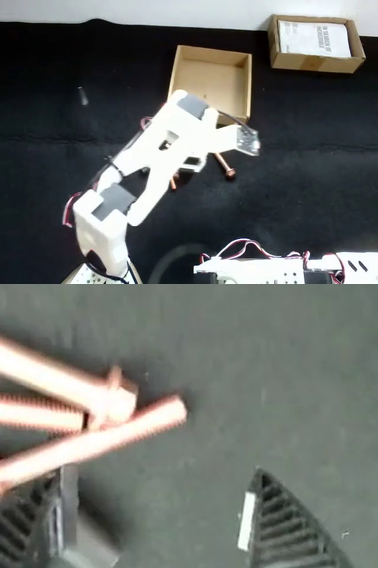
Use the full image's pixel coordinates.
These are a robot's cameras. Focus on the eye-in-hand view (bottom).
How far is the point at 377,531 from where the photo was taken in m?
0.22

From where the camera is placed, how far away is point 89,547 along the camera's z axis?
202 mm

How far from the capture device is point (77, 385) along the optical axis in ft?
0.53

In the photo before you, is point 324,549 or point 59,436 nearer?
point 324,549

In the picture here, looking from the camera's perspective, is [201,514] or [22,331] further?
[201,514]

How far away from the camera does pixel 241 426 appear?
0.607ft

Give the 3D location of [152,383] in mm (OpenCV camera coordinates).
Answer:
(-11, -13, 171)

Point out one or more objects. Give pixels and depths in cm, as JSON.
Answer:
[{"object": "table", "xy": [370, 296], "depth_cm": 16.8}]

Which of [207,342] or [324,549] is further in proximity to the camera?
[207,342]

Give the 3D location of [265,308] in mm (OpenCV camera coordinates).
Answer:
(22, -35, 164)

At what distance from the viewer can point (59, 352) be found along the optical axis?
16.0 centimetres

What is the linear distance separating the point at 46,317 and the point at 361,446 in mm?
115

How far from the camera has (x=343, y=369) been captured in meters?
0.18

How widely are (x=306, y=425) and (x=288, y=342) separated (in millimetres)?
32

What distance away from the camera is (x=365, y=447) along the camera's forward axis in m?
0.20

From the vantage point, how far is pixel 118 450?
0.18 meters

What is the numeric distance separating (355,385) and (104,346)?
0.08 m
